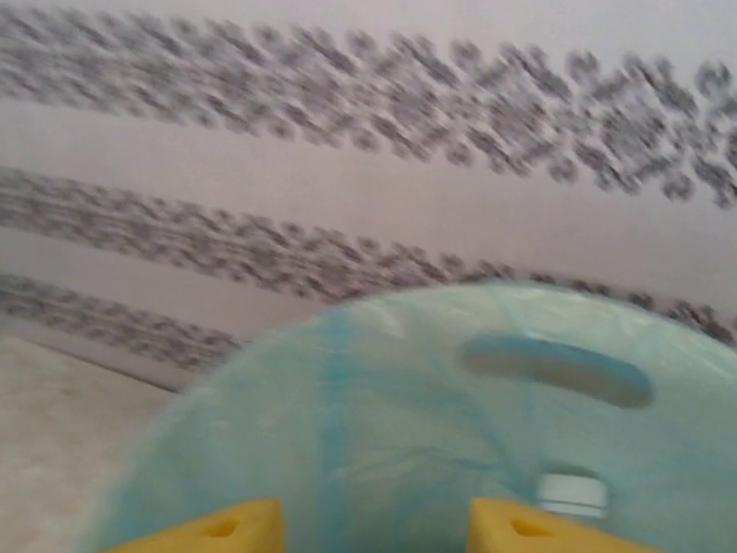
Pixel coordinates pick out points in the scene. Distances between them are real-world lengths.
point (x=266, y=177) / point (x=211, y=522) distance	35.4 centimetres.
which farther point (x=266, y=177) or point (x=480, y=450)	Point (x=266, y=177).
point (x=558, y=425) distance to camera	29.1 centimetres.
